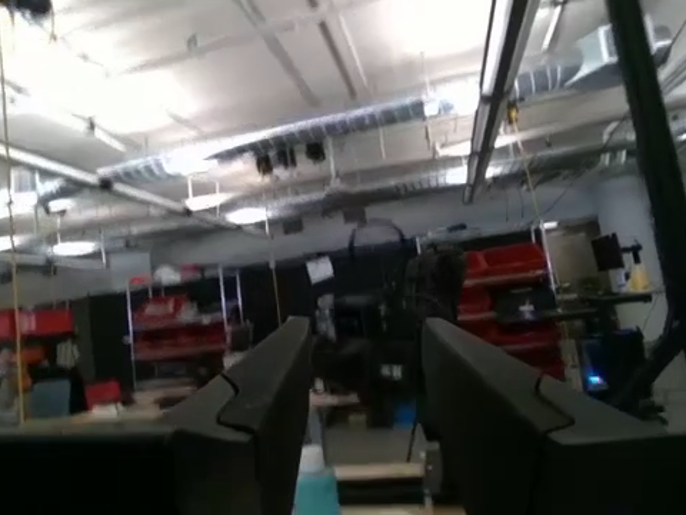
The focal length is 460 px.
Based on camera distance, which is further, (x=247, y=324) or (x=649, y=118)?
(x=247, y=324)

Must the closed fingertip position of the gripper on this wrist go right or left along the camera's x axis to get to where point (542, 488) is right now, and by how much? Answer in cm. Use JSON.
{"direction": "right", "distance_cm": 1.9}

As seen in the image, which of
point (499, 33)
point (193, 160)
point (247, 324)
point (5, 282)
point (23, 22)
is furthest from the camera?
point (5, 282)

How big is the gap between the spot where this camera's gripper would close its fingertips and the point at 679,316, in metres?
0.74

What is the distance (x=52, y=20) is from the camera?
2.54m

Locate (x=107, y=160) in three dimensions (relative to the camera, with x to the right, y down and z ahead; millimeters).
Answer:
(-2113, -866, 4069)

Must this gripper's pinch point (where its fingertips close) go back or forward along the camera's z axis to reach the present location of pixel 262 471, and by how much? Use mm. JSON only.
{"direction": "back", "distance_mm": 47}

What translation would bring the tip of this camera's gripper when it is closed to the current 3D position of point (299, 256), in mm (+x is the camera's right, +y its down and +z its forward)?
(-497, -27, 5047)

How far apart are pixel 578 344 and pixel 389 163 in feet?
8.23

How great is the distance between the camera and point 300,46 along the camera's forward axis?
10.234 ft

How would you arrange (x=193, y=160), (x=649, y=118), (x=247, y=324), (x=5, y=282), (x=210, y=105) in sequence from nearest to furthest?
(x=649, y=118) < (x=210, y=105) < (x=193, y=160) < (x=247, y=324) < (x=5, y=282)

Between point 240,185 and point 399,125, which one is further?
point 240,185

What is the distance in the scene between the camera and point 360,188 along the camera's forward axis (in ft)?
16.60

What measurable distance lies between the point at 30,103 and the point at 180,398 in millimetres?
2389

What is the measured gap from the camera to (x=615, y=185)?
4693 mm

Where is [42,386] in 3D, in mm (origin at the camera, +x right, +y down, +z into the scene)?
(-1608, 691, 2388)

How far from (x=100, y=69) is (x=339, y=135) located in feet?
6.24

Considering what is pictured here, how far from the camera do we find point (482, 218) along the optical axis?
495.6 centimetres

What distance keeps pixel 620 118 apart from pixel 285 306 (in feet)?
12.35

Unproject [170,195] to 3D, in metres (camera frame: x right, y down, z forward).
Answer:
(-1.798, -0.648, 4.762)

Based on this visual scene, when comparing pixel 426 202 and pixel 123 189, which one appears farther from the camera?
pixel 426 202

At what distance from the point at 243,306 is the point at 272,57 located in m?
2.69

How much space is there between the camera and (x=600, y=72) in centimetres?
348.9

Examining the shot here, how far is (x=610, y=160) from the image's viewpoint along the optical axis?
4774 mm

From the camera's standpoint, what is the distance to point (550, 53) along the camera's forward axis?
11.684ft

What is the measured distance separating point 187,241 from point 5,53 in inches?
114.21

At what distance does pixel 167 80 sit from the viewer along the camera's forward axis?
127.10 inches
